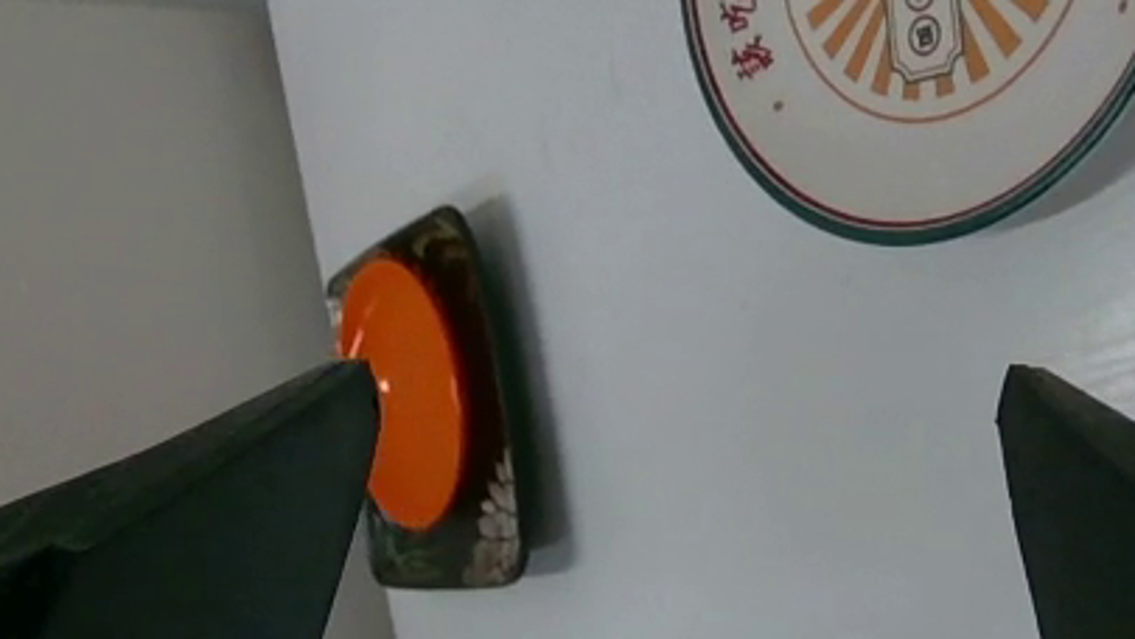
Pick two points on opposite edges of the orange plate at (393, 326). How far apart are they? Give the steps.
Actual size ≈ 14.7 cm
Edge pixels: (378, 258), (434, 521)
Size in the image = sqrt((434 - 378)^2 + (521 - 258)^2) = 269 px
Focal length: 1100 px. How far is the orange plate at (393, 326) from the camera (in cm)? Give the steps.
Depth = focal length * actual size / size in the image = 1100 * 14.7 / 269 = 60.1 cm
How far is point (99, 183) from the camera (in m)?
0.749
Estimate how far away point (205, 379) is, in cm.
74.4
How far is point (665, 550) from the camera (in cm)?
47.5
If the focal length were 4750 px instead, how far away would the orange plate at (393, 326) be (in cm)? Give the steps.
Depth = focal length * actual size / size in the image = 4750 * 14.7 / 269 = 259.6 cm
